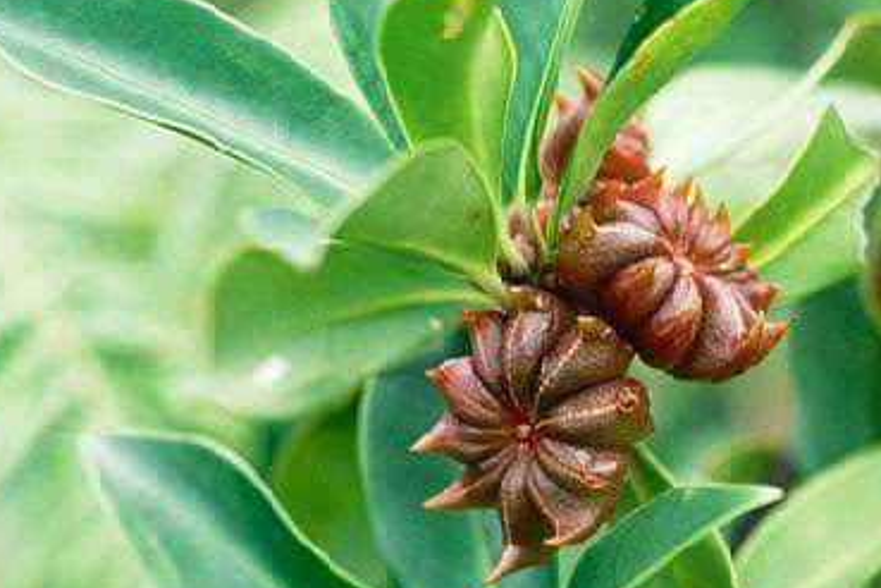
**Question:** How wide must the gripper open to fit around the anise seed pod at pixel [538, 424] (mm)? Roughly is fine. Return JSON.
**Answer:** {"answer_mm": 31}

